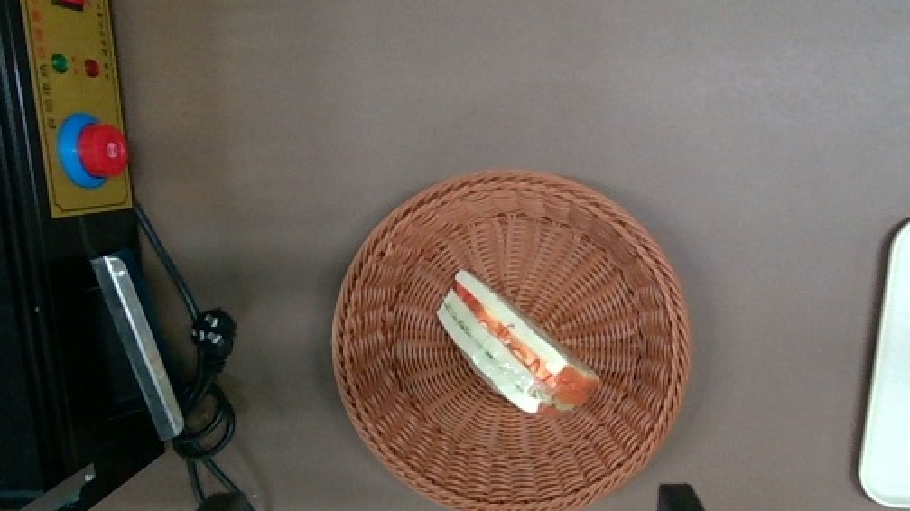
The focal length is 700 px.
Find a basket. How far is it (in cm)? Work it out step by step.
Position in the image: (553, 246)
Edges: (333, 344), (690, 344)
Apparent size = 690 - 333 = 357 px
Real size ≈ 29.5 cm
Distance = focal length · real size / apparent size = 700 · 29.5 / 357 = 57.8 cm
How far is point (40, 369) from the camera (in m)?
0.495
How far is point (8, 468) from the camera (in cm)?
49.5
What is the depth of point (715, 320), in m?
0.617
